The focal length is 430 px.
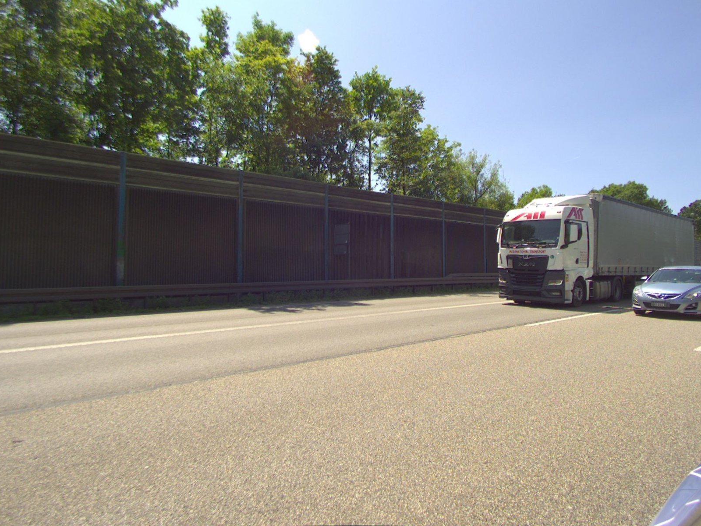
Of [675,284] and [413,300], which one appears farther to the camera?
[413,300]

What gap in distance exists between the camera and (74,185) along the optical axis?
42.3 feet

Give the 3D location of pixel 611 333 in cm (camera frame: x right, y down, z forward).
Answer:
(553, 143, 916)

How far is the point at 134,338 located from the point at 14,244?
21.4ft

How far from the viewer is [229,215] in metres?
15.9

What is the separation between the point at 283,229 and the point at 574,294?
10847 mm

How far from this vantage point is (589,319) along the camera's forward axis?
448 inches

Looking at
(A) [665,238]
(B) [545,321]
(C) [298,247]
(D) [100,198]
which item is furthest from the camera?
(A) [665,238]

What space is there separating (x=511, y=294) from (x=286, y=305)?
26.4 feet

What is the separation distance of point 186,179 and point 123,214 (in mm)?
2348

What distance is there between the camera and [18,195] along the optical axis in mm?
12040

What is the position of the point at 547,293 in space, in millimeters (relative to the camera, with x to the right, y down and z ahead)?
(6729, 1011, 14751)

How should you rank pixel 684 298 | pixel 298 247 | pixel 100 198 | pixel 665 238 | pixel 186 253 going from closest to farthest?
1. pixel 684 298
2. pixel 100 198
3. pixel 186 253
4. pixel 298 247
5. pixel 665 238

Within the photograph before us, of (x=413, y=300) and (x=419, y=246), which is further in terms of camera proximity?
(x=419, y=246)

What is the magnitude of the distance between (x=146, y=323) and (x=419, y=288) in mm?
13966

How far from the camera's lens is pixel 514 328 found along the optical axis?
32.4 feet

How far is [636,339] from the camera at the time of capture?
27.6 feet

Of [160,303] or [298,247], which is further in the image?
[298,247]

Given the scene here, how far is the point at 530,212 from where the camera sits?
15452 millimetres

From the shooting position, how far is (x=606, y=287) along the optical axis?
16384 mm

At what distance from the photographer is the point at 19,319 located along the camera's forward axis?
1070cm

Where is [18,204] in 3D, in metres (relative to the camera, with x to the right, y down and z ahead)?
(-9.15, -1.55, 12.05)

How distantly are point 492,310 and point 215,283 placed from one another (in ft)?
31.0
